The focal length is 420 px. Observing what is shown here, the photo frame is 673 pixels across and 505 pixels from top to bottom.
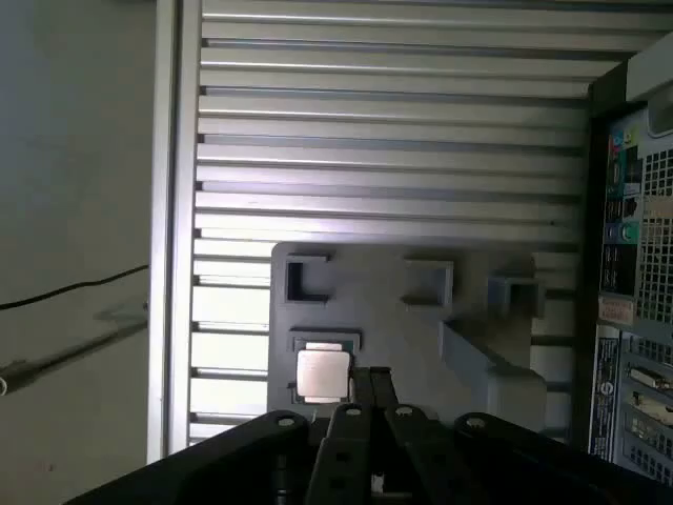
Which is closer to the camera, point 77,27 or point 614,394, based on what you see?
point 614,394

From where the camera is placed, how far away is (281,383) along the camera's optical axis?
1.139ft

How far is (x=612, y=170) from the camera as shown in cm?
31.5

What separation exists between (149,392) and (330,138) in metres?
0.266

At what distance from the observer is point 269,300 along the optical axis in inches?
13.58

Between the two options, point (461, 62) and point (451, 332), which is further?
point (461, 62)

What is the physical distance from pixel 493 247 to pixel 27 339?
1386 mm

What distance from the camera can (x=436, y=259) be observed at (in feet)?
1.130

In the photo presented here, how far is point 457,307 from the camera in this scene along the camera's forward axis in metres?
0.344

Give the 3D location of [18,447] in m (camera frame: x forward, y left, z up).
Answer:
(1.240, 0.962, -0.572)

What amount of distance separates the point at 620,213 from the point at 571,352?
12.2 cm

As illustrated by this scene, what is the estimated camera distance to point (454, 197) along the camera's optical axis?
13.64 inches

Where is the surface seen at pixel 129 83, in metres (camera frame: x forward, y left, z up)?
(1.191, 0.601, 0.504)

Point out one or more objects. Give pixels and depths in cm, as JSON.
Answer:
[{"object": "cpu", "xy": [321, 376], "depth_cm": 33.1}]

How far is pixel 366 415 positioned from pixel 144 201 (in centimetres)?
124.8

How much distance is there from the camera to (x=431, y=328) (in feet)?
1.129

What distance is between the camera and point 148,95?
1.189 metres

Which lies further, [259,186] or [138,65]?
[138,65]
